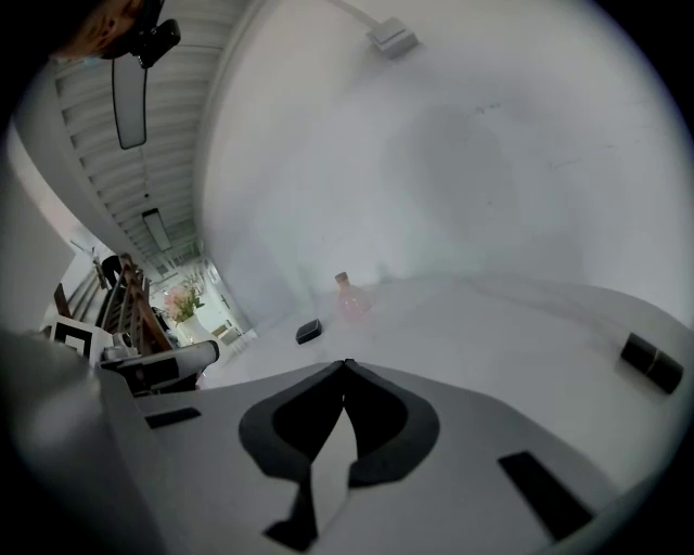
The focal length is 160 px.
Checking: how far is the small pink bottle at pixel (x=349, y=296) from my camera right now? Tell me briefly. 379 mm from the camera.
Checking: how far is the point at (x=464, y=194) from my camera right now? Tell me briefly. 279 mm from the camera.
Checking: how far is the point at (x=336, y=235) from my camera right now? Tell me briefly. 538 mm from the camera.
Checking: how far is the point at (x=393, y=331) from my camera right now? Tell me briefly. 274 mm from the camera.
